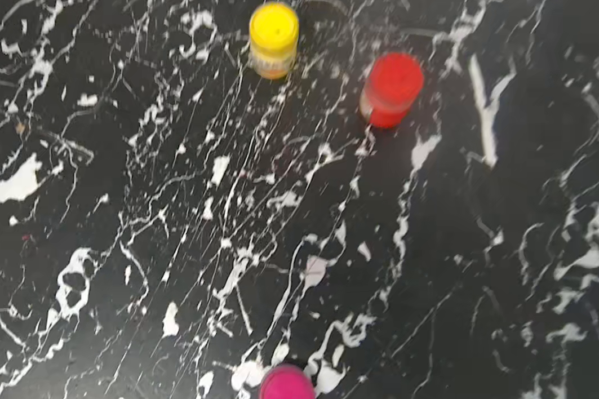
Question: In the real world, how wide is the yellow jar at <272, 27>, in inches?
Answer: ~1.2 in

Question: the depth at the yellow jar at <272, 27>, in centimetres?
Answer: ~25.0 cm

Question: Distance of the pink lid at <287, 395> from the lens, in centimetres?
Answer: ~21.9 cm

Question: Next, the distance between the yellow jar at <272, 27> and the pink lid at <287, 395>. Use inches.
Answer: ~8.5 in

